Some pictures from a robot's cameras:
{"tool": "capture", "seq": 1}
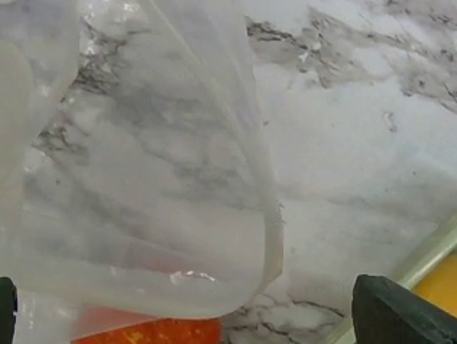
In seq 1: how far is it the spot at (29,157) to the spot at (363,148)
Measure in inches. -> About 8 inches, straight-line.
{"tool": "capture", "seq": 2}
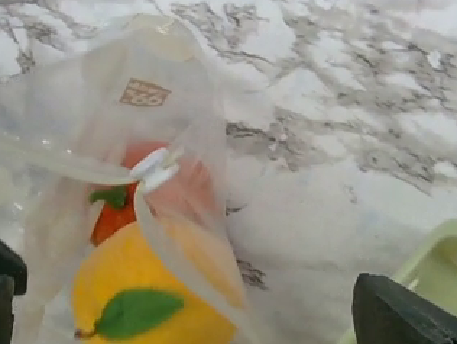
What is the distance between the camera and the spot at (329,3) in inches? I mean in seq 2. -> Somewhere near 16 inches.
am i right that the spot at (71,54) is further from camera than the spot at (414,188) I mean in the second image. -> yes
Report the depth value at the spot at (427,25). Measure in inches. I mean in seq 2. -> I'd estimate 15 inches.
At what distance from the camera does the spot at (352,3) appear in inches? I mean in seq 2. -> Roughly 16 inches.
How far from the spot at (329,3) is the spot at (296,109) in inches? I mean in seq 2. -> It comes to 3 inches.
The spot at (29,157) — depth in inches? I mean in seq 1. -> That's 14 inches.
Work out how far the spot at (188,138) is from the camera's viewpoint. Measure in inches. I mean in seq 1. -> Around 13 inches.
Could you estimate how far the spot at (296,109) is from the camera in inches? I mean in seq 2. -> 16 inches from the camera.
